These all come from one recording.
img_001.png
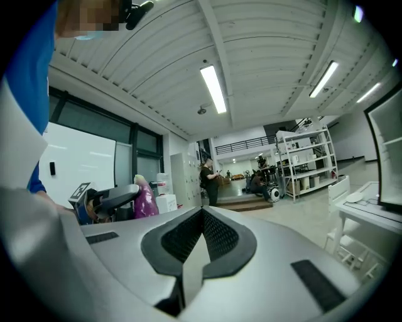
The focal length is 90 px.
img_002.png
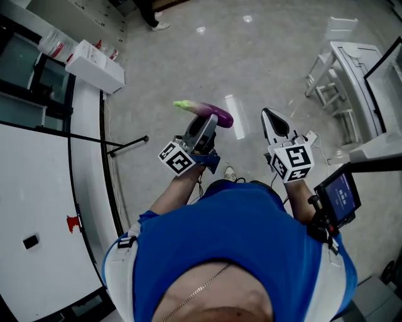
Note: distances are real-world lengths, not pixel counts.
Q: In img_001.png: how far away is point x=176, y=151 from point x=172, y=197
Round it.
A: 5 ft
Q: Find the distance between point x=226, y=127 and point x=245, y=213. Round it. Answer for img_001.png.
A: 10 ft
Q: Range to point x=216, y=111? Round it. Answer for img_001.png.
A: 9 ft
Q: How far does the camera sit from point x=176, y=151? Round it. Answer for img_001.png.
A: 10 ft
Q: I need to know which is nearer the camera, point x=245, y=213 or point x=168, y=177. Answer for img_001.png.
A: point x=168, y=177
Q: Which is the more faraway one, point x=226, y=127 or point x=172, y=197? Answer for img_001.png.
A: point x=226, y=127
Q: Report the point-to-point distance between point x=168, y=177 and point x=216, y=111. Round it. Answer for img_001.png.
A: 7 ft
